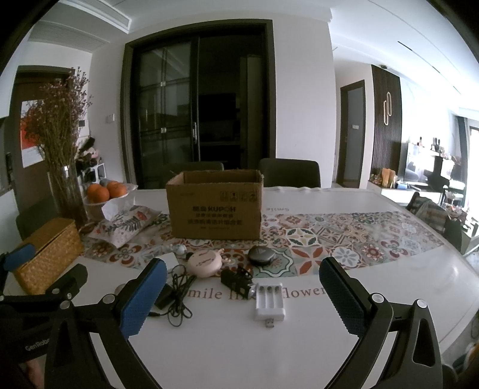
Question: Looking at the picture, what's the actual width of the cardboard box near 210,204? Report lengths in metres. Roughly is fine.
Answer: Around 0.22 m

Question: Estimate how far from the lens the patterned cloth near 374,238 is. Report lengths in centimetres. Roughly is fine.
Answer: Around 44 cm

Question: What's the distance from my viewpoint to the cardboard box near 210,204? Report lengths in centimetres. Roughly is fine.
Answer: Around 42 cm

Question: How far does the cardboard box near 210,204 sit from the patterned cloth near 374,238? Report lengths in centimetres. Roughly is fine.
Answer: Around 48 cm

